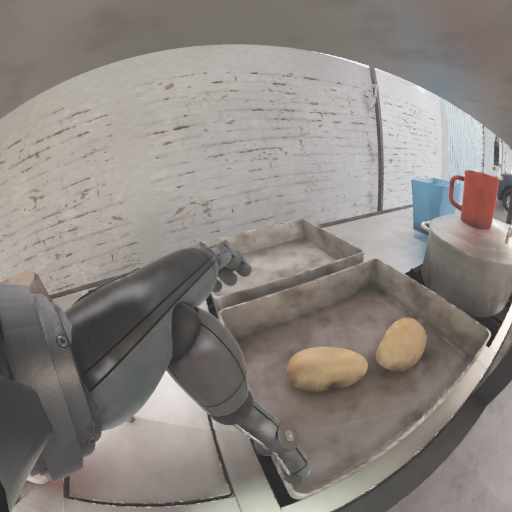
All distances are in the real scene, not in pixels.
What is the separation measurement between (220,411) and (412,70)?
391 mm

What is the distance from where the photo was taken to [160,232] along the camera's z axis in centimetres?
136.4

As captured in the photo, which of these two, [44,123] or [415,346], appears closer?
[415,346]

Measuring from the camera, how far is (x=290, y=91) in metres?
1.316

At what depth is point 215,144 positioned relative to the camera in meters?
1.298

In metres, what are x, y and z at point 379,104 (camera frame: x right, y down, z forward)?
(1.137, -1.395, 1.504)

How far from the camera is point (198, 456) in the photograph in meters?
0.191

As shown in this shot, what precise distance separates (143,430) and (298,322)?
31.1 cm

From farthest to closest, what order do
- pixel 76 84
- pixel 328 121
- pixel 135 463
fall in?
pixel 328 121
pixel 76 84
pixel 135 463

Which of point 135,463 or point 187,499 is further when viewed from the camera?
point 135,463

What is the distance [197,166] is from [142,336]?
1.417 metres

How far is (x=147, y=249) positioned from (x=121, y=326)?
147.7 cm

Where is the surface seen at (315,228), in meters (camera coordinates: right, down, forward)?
(0.169, -0.078, 0.618)

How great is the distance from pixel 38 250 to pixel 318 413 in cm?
177.7

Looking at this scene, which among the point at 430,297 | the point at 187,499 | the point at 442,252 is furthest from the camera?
the point at 442,252

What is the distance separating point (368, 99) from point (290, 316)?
7.307 feet

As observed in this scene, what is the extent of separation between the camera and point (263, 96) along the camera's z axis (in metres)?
1.269

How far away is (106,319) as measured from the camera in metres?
0.056

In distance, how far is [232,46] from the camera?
1032 mm

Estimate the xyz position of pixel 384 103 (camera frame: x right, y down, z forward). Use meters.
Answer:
(1.322, -1.569, 1.653)

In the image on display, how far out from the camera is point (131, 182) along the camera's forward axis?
3.845 ft

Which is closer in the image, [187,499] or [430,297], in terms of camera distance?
[187,499]

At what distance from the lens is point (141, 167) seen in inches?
45.84
